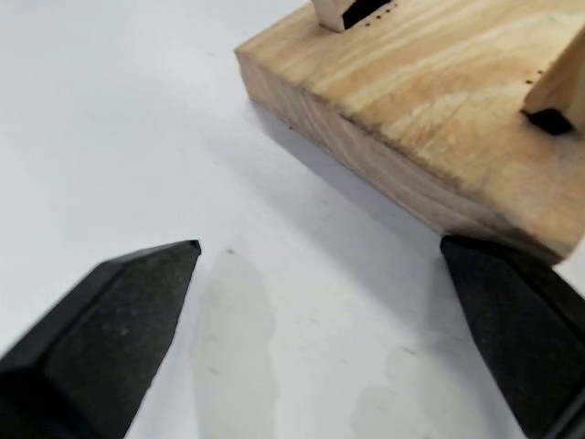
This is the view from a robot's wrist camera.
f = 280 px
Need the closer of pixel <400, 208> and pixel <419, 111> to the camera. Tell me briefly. The closer one is pixel <419, 111>.
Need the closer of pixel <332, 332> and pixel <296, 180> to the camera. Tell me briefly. The closer one is pixel <332, 332>.
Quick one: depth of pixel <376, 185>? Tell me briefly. Depth: 11.3 centimeters.
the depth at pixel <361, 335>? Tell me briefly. 9.4 centimeters, roughly.
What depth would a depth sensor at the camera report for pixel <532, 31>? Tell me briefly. The camera is 9.5 centimeters from pixel <532, 31>.
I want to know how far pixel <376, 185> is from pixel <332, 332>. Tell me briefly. Somewhere around 6.0 centimeters.
